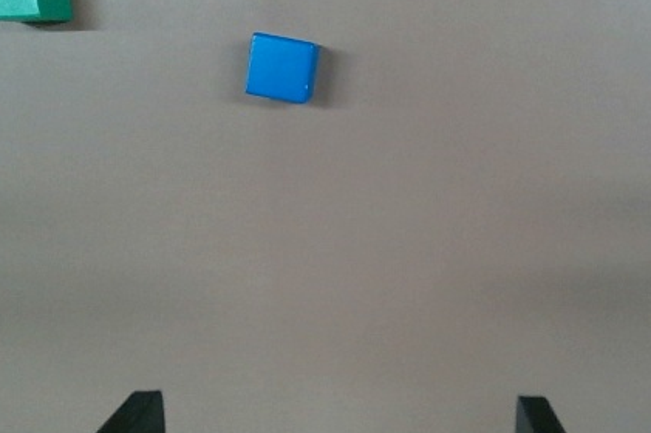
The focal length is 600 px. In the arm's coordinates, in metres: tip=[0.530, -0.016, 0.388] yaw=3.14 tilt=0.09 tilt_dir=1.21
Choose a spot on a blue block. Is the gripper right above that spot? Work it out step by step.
Blue block: pixel (283, 62)
Where the gripper would land: (382, 175)
Error right in the image ≈ -0.075 m
Error up in the image ≈ 0.100 m
Image right, in the arm's axes = (cos(yaw), sin(yaw)) = (cos(3.14), sin(3.14)) = (-1.000, 0.002)
Image up, in the arm's axes = (-sin(yaw), cos(yaw)) = (-0.002, -1.000)
Move = error right · image right + error up · image up = -0.075 · (-1.000, 0.002) + 0.100 · (-0.002, -1.000) = (0.075, -0.100) m
New position = tip + move = (0.530, -0.016) + (0.075, -0.100) = (0.605, -0.116) m
Length of the move = √(0.075² + (-0.100)²) = 0.125 m
Lined up (within 0.02 m)? 0.125 ≥ 0.02, so no
